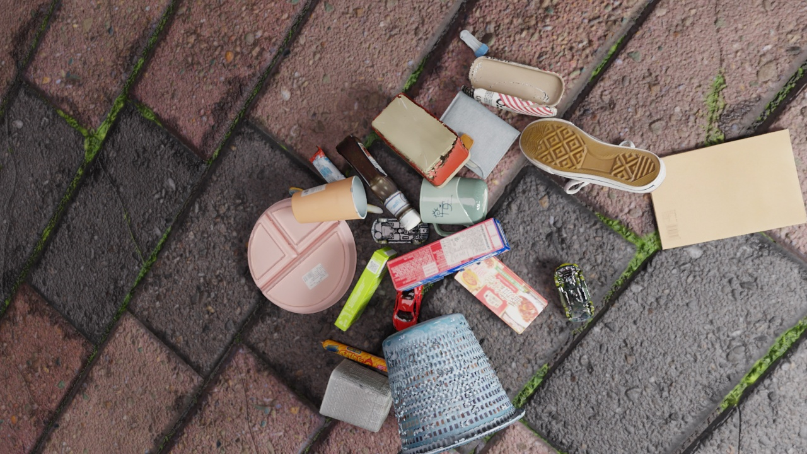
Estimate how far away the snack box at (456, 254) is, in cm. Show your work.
Edge pixels: (391, 279), (503, 232)
Real size ≈ 21.0 cm
Size in the image = sqrt((503 - 391)^2 + (279 - 232)^2) = 121 px
Focal length ≈ 580 px
Distance from the camera = focal length * real size / size in the image = 580 * 21.0 / 121 = 100.7 cm
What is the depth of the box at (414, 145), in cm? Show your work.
Edge pixels: (386, 107), (458, 172)
Real size ≈ 16.3 cm
Size in the image = sqrt((458 - 386)^2 + (172 - 107)^2) = 97 px
Distance from the camera = focal length * real size / size in the image = 580 * 16.3 / 97 = 97.5 cm
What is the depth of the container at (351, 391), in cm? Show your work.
Edge pixels: (327, 385), (391, 406)
Real size ≈ 12.6 cm
Size in the image = sqrt((391 - 327)^2 + (406 - 385)^2) = 67 px
Distance from the camera = focal length * real size / size in the image = 580 * 12.6 / 67 = 109.1 cm
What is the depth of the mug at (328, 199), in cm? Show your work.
Edge pixels: (293, 214), (366, 195)
Real size ≈ 13.6 cm
Size in the image = sqrt((366 - 293)^2 + (214 - 195)^2) = 75 px
Distance from the camera = focal length * real size / size in the image = 580 * 13.6 / 75 = 105.2 cm
